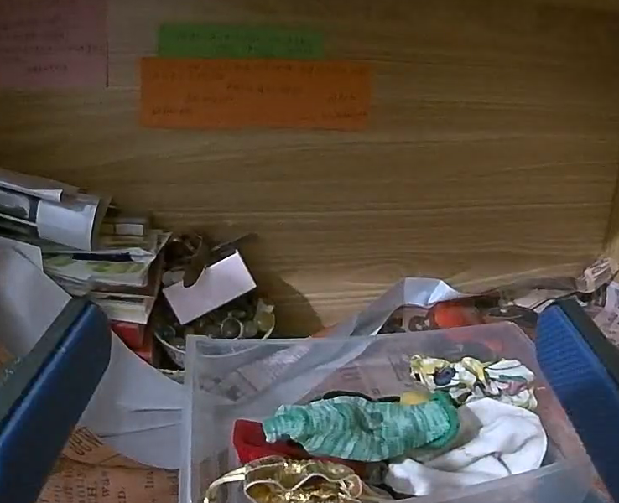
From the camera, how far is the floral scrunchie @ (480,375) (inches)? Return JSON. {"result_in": 12.4}
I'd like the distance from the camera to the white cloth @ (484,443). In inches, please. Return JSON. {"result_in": 11.4}
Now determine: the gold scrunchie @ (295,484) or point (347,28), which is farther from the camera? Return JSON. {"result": "point (347,28)"}
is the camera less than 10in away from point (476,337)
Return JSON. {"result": false}
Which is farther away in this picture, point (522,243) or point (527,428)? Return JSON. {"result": "point (522,243)"}
